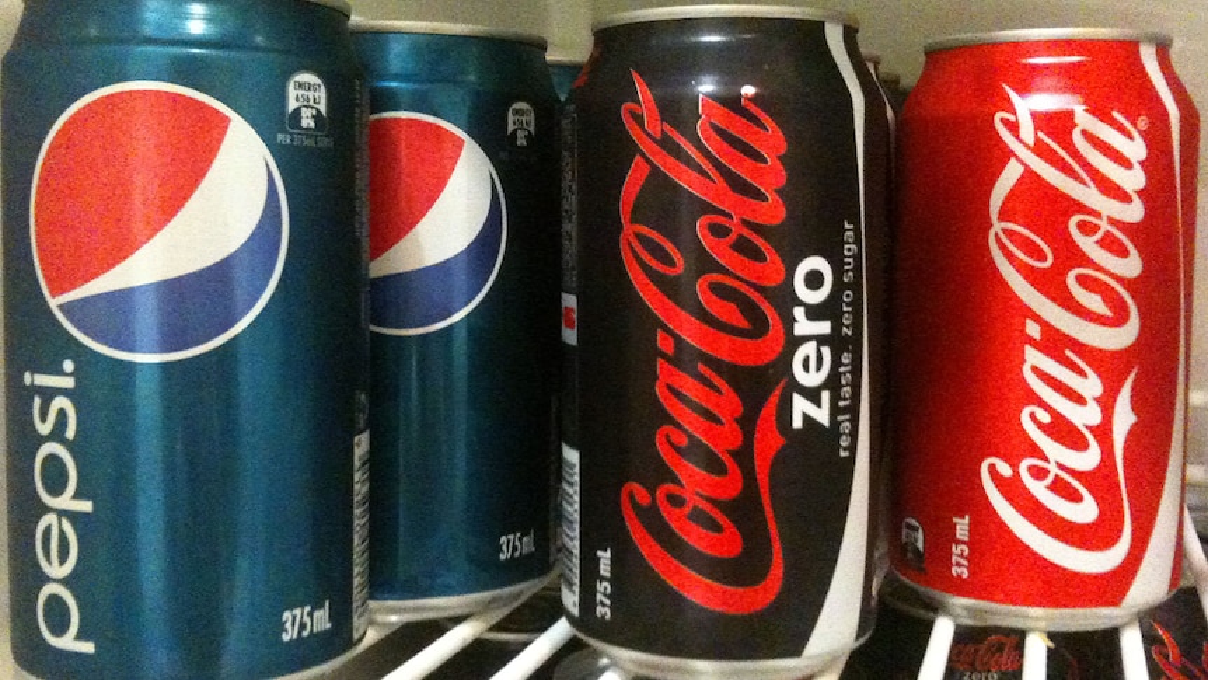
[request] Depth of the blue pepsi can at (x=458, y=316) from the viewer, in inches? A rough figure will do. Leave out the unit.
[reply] 15
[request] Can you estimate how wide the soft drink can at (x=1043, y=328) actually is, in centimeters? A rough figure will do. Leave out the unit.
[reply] 6
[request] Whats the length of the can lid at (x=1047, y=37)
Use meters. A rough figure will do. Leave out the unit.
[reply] 0.05
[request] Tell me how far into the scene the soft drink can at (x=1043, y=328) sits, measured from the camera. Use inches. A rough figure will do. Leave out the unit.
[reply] 14
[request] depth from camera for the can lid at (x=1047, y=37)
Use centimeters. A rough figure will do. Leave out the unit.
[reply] 37
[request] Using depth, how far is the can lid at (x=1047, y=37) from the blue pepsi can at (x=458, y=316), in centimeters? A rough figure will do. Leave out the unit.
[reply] 14
